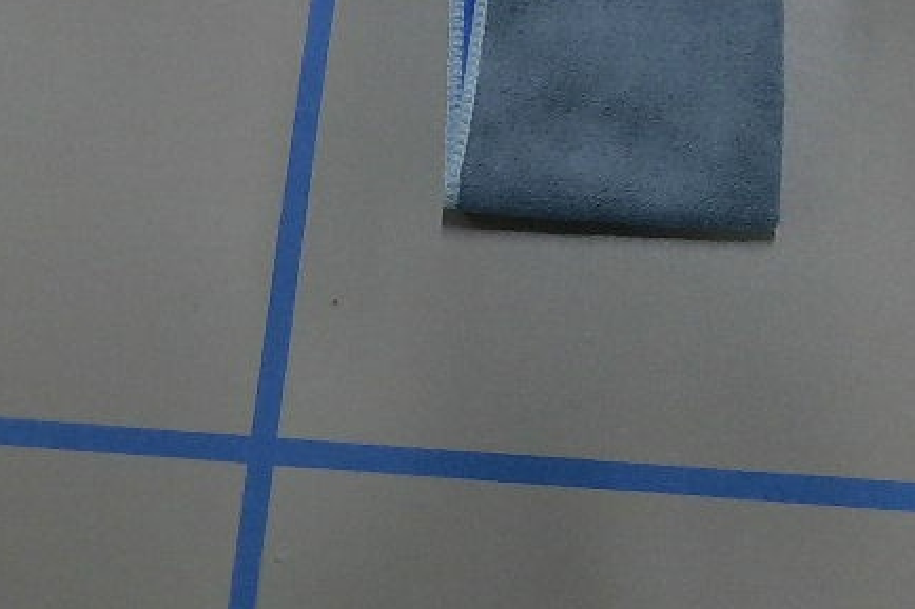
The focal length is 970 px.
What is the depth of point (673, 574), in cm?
34.4
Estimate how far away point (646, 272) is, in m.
0.368
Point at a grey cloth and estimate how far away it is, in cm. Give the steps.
Position in the image: (616, 60)
Endpoints: (451, 59), (782, 65)
Size in pixels = √((782 - 451)² + (65 - 59)²) = 331 px
Real size ≈ 12.8 cm
Distance from the camera = focal length · real size / size in pixels = 970 · 12.8 / 331 = 37.5 cm
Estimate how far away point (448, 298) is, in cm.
37.0
